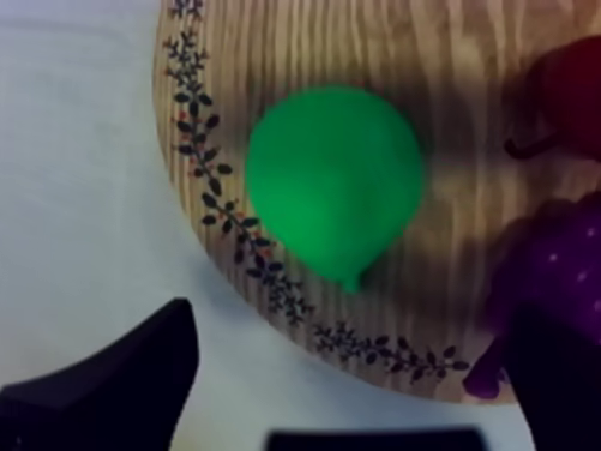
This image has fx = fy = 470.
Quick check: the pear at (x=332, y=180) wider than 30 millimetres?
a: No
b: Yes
b

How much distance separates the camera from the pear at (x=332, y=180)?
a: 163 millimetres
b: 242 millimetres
a

